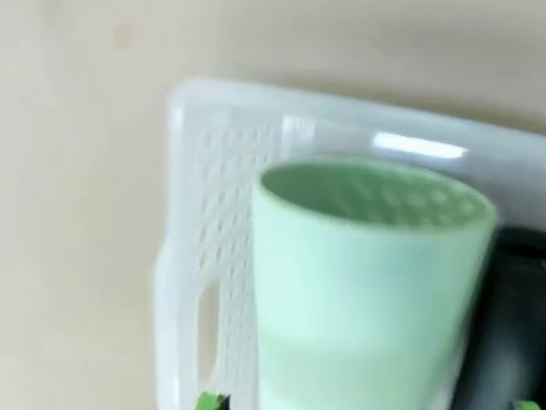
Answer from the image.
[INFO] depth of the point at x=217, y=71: 25cm.
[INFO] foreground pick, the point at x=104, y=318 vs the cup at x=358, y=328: The cup at x=358, y=328.
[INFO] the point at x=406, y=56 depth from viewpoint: 21cm.
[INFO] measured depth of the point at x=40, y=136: 31cm.
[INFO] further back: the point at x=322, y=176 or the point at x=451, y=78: The point at x=451, y=78.
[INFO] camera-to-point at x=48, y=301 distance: 35cm.
